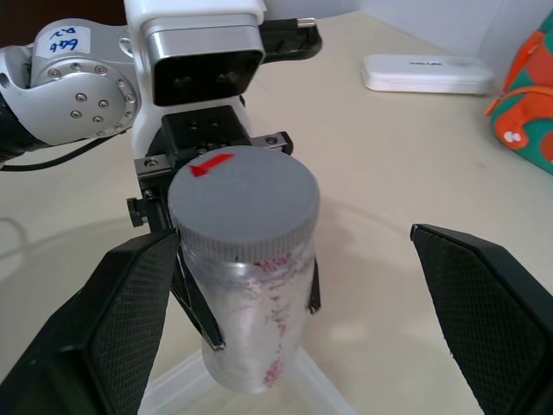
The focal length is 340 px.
Give the depth of the lid @ (x=244, y=200) relative to the camera.
0.107 metres
what is distance of the surface at (x=417, y=42) to the camera
0.671 metres
What is the depth value of the surface at (x=507, y=152)?
0.428 metres
Tell me the distance between the camera and the jar @ (x=251, y=338).
0.128 metres
How far does the camera sit from the surface at (x=371, y=361)?
0.248 metres
Depth reading at the surface at (x=243, y=249)?
0.097 metres
